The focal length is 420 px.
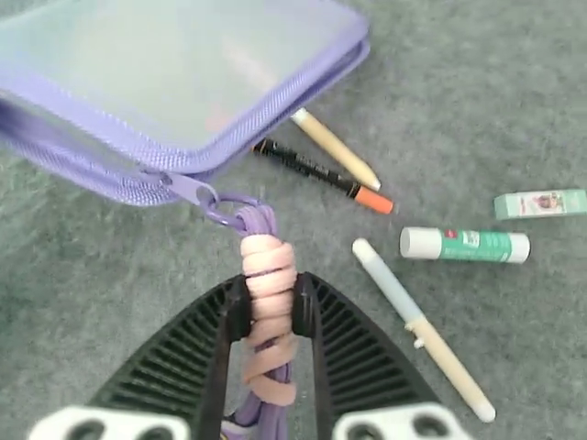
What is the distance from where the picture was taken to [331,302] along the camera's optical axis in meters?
0.122

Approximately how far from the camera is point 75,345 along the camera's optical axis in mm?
256

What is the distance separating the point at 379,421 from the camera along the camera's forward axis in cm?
7.4

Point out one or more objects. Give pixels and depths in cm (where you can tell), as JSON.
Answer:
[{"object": "white pen", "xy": [422, 324], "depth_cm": 26.0}, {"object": "beige pencil", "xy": [335, 149], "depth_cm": 27.6}, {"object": "eraser", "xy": [541, 203], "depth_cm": 27.4}, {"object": "glue stick", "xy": [463, 244], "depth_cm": 26.1}, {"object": "slider", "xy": [190, 190]}, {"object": "orange cap", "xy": [374, 200], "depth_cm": 27.3}]

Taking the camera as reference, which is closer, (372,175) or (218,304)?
(218,304)

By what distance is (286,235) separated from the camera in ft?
0.900

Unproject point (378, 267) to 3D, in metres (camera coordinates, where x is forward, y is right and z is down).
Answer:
(0.265, 0.057, 0.033)

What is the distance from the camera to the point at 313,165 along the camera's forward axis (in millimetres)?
274

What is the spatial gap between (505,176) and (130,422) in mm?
289

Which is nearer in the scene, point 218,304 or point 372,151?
point 218,304

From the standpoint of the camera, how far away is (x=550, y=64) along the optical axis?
0.304 m

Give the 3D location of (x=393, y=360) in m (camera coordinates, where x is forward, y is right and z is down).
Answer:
(0.093, 0.024, 0.032)

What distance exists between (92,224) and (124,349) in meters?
0.081

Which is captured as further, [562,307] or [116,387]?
[562,307]

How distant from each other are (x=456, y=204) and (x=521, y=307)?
80 millimetres

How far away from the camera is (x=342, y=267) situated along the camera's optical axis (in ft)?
0.897

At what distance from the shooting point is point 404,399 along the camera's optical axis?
0.083 meters

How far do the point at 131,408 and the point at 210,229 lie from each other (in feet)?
0.640
